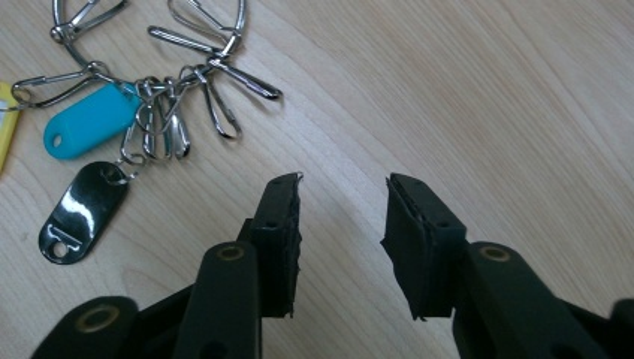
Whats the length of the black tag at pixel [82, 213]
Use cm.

4.7cm

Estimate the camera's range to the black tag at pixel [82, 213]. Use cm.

13.6cm

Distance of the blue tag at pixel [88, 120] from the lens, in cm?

13.7cm

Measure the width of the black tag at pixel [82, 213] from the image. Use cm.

2.2cm

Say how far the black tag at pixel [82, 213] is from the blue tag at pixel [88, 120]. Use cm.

4.0cm

